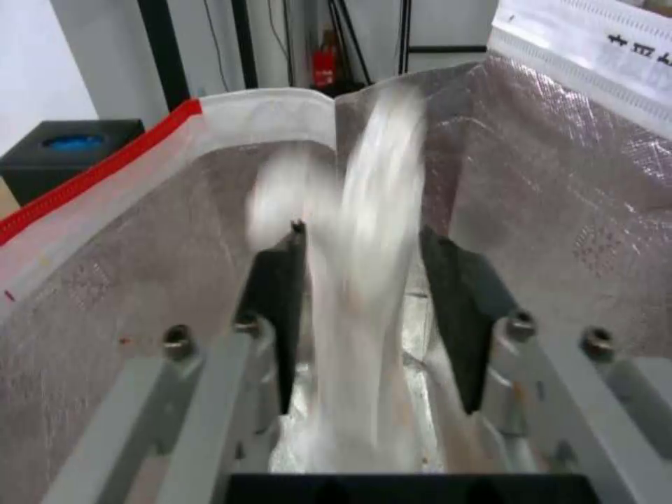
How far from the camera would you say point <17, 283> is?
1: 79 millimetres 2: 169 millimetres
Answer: 2
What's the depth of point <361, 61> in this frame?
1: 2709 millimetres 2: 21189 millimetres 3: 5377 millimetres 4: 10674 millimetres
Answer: 1
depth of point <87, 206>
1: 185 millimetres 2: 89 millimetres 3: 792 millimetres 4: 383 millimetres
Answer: 1
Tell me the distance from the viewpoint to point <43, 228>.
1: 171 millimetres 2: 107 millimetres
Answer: 1
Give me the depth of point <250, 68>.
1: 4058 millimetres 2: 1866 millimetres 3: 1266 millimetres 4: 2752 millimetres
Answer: 3
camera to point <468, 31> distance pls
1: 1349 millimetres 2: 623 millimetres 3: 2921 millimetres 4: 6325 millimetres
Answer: 3
